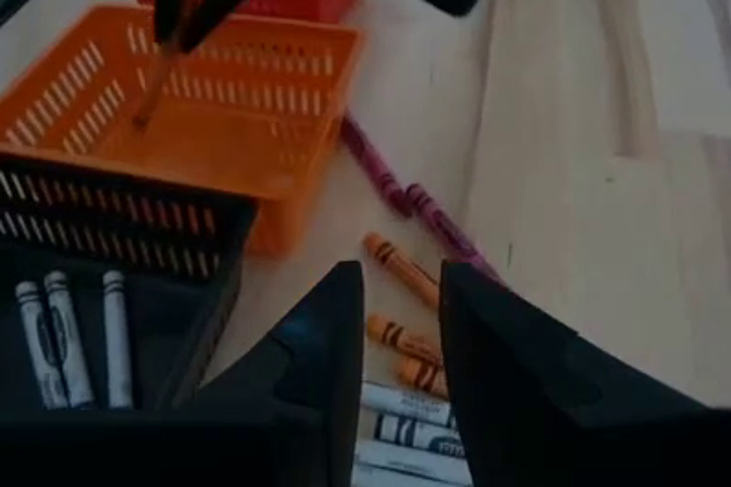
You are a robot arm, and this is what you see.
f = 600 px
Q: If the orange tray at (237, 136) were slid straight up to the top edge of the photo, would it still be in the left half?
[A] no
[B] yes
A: B
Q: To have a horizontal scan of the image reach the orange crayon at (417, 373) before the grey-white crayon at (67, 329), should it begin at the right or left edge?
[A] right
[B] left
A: A
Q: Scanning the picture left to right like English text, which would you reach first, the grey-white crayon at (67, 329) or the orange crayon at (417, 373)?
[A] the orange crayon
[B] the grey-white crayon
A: B
